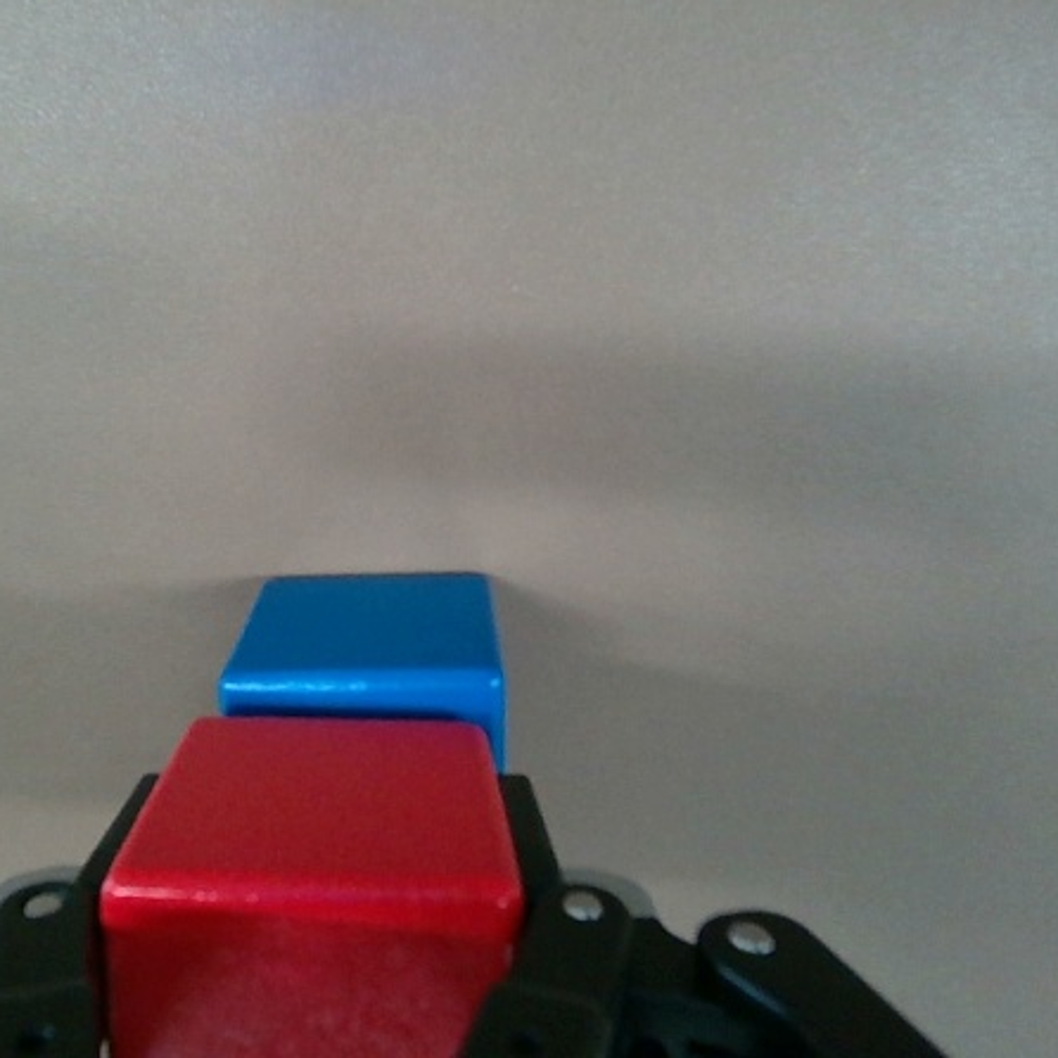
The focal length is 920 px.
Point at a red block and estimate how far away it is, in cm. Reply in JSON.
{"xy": [314, 890], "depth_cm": 11.2}
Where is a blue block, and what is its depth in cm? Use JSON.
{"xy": [335, 644], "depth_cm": 16.7}
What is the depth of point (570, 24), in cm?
16.8
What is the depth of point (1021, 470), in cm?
18.9
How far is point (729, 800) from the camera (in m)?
0.212
